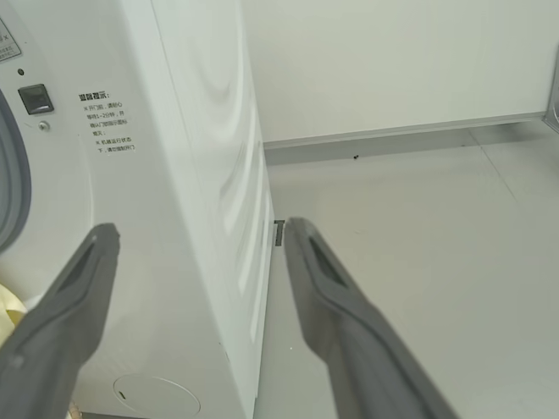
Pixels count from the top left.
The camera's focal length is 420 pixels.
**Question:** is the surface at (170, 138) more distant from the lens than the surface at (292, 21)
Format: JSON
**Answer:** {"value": false}

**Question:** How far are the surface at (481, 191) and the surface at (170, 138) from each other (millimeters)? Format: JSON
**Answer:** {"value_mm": 795}

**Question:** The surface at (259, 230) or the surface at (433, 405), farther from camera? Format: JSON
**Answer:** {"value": "surface at (259, 230)"}

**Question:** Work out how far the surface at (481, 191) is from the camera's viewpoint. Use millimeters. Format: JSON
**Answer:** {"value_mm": 932}

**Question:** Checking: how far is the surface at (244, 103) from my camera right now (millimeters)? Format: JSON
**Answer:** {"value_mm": 602}

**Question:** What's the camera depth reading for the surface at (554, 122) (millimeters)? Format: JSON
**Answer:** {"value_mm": 982}

